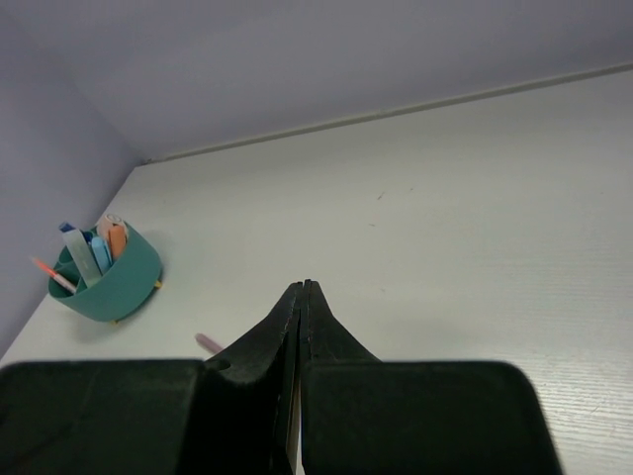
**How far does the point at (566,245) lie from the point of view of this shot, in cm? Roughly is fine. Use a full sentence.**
The camera sees the point at (566,245) at a depth of 40 cm.

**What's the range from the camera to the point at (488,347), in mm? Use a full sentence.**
Looking through the camera, the point at (488,347) is about 369 mm away.

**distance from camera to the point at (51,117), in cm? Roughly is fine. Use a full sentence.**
The point at (51,117) has a depth from the camera of 79 cm.

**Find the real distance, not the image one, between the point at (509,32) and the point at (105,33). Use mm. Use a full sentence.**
The straight-line distance between the point at (509,32) and the point at (105,33) is 690 mm.

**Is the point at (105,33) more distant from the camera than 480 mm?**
yes

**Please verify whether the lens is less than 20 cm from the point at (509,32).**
no

